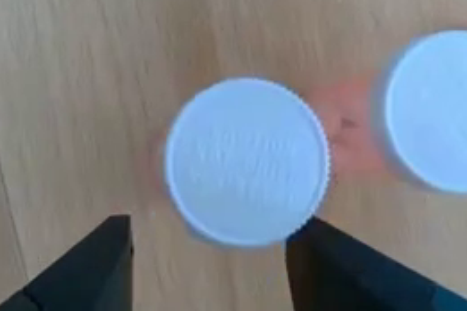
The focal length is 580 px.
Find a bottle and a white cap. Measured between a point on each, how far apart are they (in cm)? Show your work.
Bottle: pixel (432, 126), depth ~ 9.3 cm
White cap: pixel (246, 149), depth ~ 9.0 cm
Gap in the image plane ~ 3.1 cm
Depth gap = 9.3 - 9.0 = 0.3 cm
Distance = sqrt(gap in the image plane**2 + depth gap**2) = sqrt(3.1**2 + 0.3**2) = 3.1 cm
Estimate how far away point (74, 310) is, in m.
0.069
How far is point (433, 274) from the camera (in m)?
0.158
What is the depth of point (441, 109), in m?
0.093
